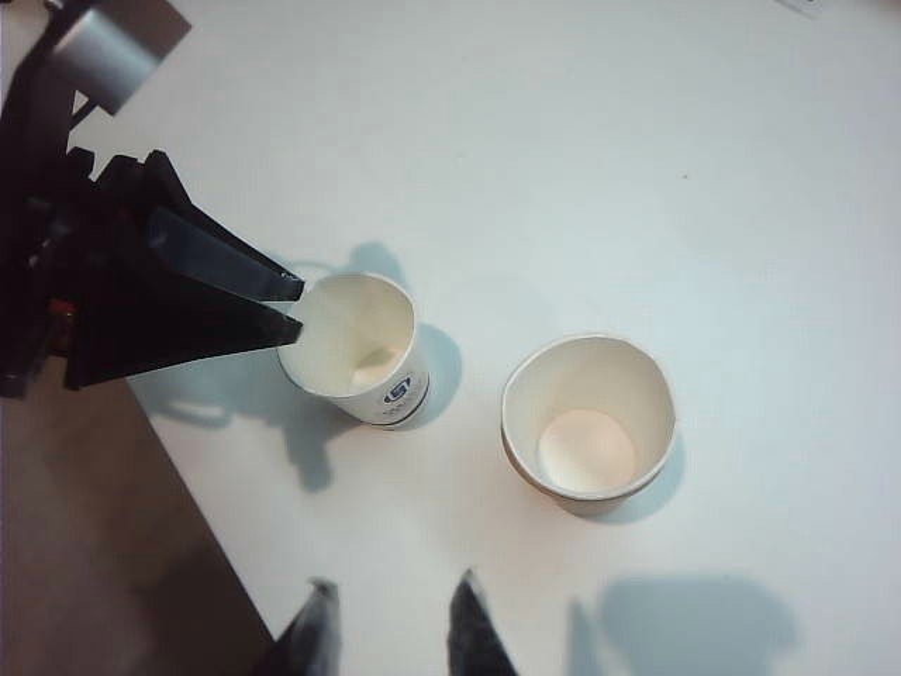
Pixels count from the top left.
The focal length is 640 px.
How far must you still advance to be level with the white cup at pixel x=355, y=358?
27.4 centimetres

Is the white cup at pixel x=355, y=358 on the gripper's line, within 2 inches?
No

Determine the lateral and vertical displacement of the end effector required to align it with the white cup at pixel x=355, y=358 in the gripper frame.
Left by 6.2 centimetres; down by 14.2 centimetres

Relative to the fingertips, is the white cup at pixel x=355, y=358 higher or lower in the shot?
Higher

